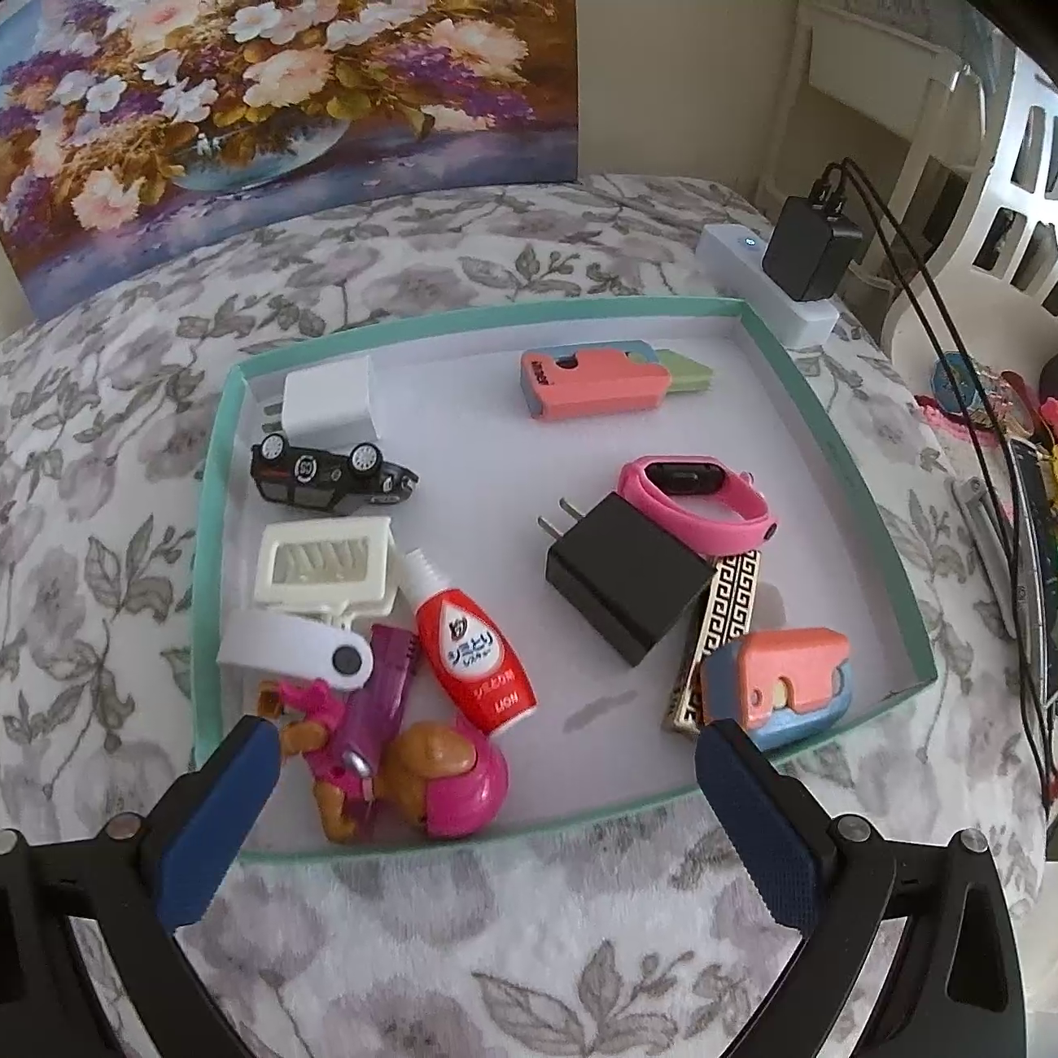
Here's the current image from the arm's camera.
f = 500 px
[request] What would you say the width of the glue tube at (476, 666) is?
[reply] roughly 26 mm
[request] What distance is there between the white charger at (327, 398) and the glue tube at (476, 666)?
[reply] About 136 mm.
[request] Need to know the nearer one: the glue tube at (476, 666) or the white charger at (327, 398).
[reply] Going with the glue tube.
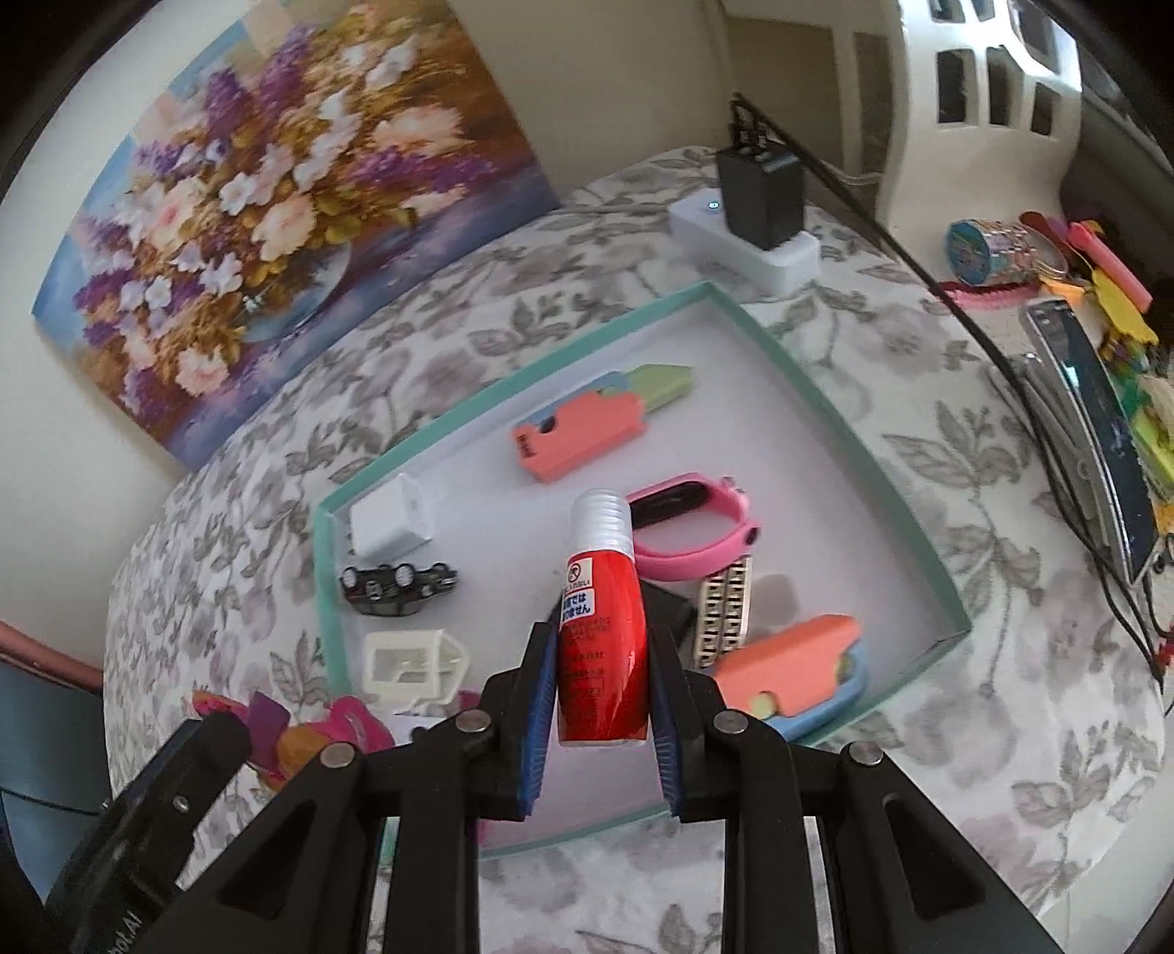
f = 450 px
[request] What distance is there between the glue tube at (601, 627) and the black charger at (760, 173)?
[reply] About 245 mm.
[request] Need to know the nearer one: the flower painting at (291, 236) or the glue tube at (601, 627).
[reply] Going with the glue tube.
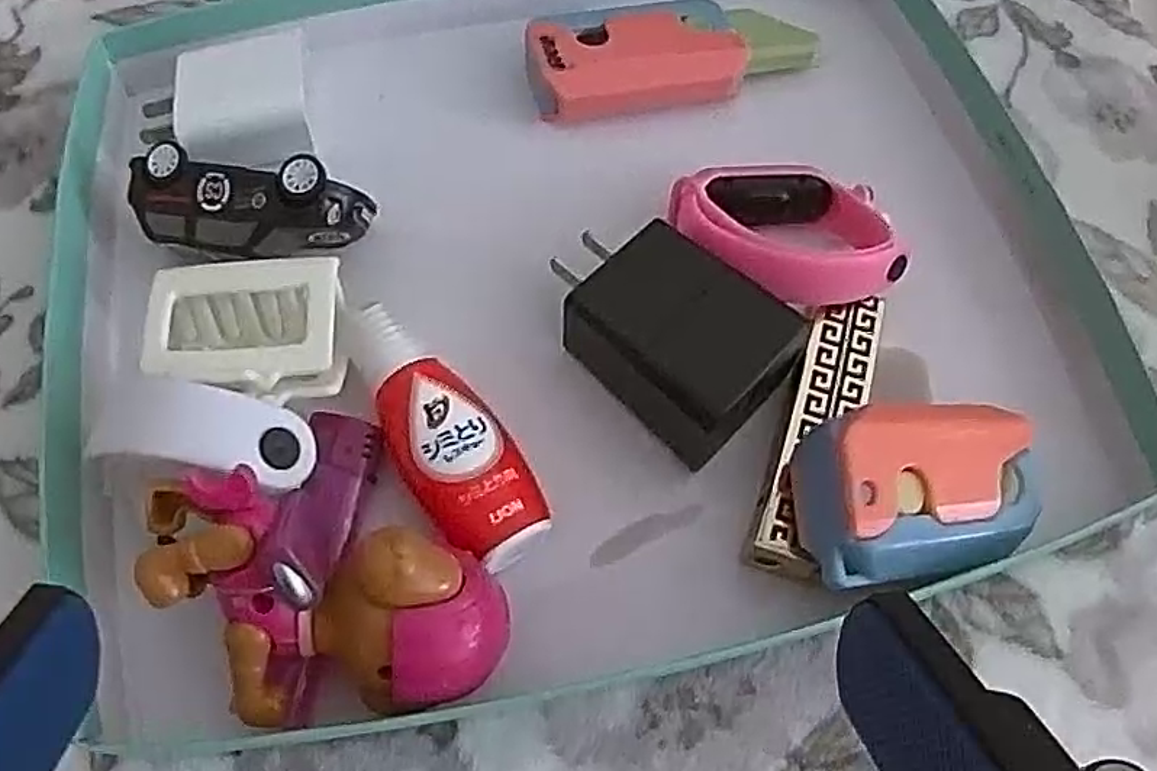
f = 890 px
[request] What distance is there between the black toy car at (295, 209) and the red bottle at (455, 451)?
[reply] About 80 mm.
